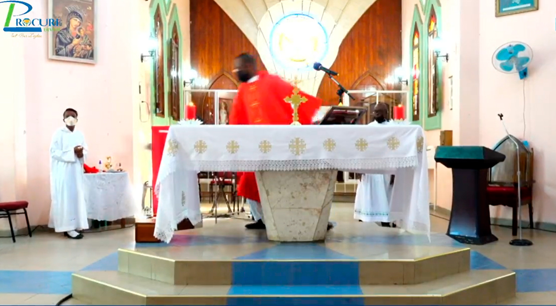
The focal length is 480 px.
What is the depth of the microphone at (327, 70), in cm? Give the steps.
Opposite edges: (313, 65), (338, 73)
Physical size across the view: about 24.5 cm
Size in pixels = sqrt((338 - 313)^2 + (73 - 65)^2) = 26 px
Distance = focal length * physical size / size in pixels = 480 * 24.5 / 26 = 452.3 cm
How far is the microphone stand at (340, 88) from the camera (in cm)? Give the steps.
Opposite edges: (328, 73), (352, 100)
Physical size across the view: about 35.2 cm
Size in pixels = sqrt((352 - 328)^2 + (100 - 73)^2) = 36 px
Distance = focal length * physical size / size in pixels = 480 * 35.2 / 36 = 469.3 cm
